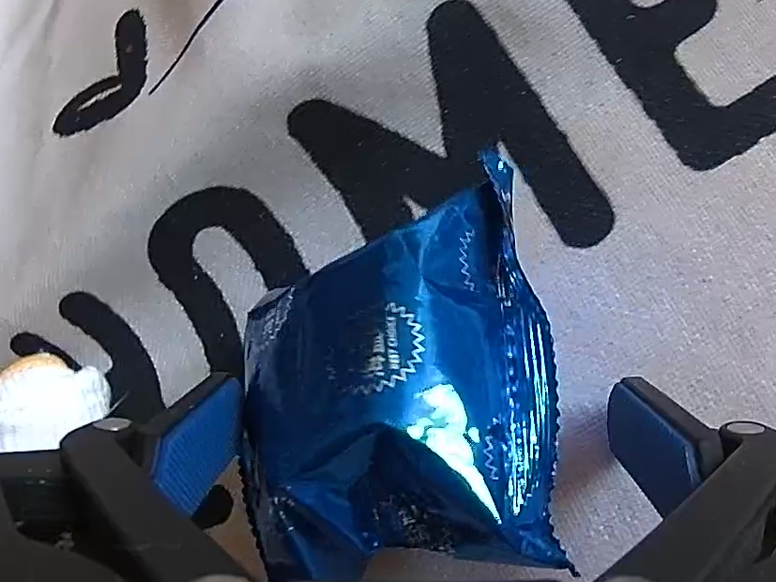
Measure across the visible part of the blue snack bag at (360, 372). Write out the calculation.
True size ≈ 5.6 cm
Edge pixels: (247, 381), (553, 358)
Size in the image = √((553 - 247)² + (381 - 358)²) = 307 px
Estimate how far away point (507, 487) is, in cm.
10.4
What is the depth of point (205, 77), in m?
0.199
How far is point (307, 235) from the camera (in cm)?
20.7
